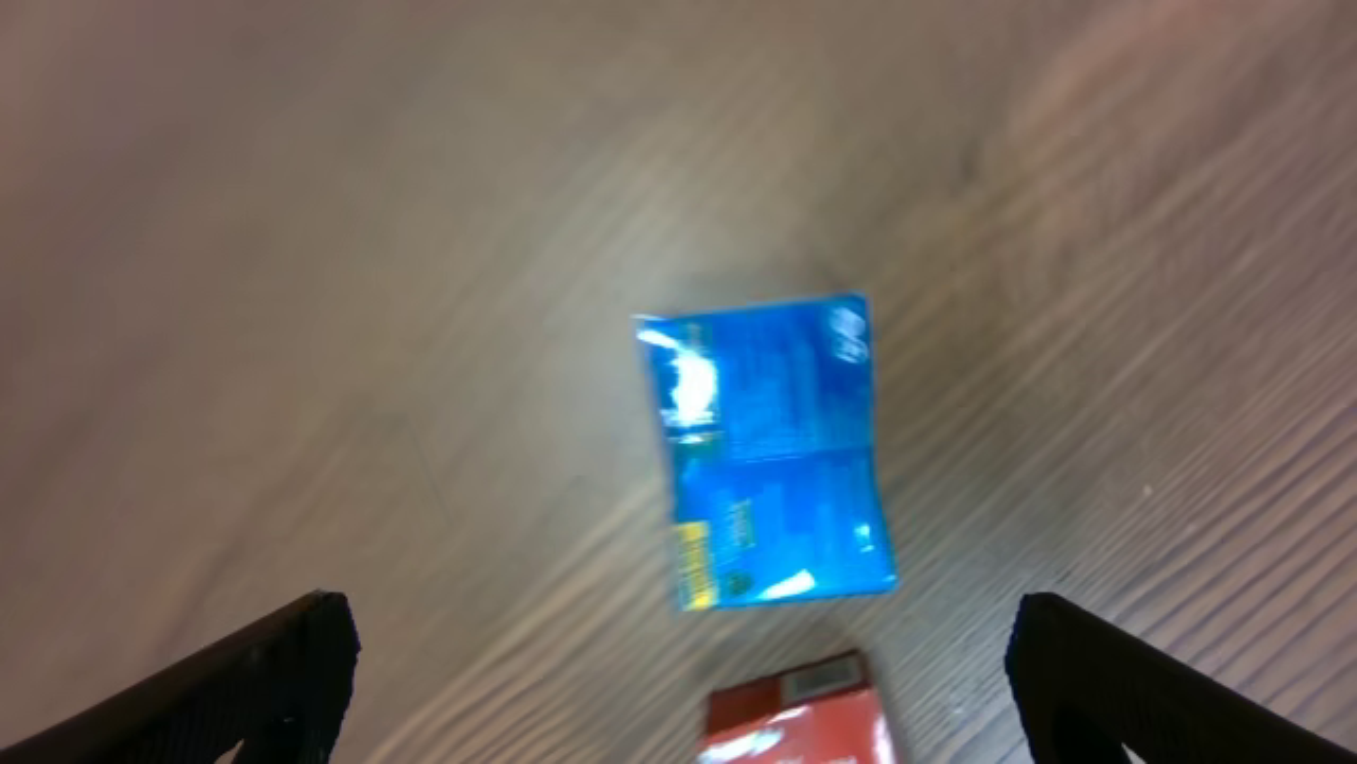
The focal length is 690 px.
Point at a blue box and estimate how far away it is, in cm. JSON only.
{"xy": [760, 370], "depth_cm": 25.2}
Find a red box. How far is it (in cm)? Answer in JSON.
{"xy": [802, 718], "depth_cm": 26.1}
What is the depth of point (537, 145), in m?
0.29
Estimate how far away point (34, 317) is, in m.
0.32
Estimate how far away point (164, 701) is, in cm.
6.4
